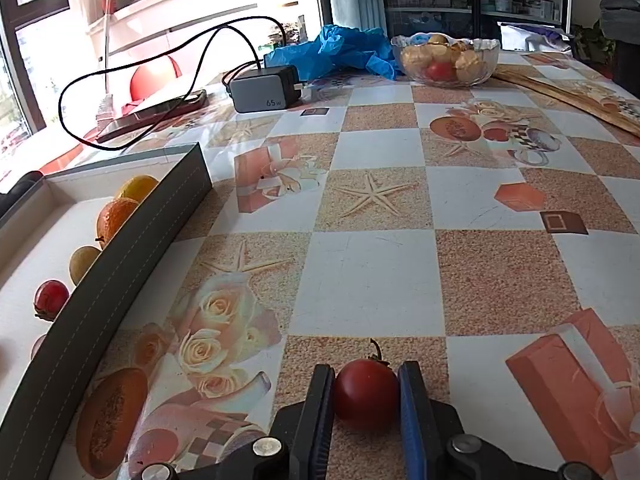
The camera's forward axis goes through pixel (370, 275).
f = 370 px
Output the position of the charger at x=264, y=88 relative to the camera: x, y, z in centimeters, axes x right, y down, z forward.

(-9.9, -19.4, 32.2)

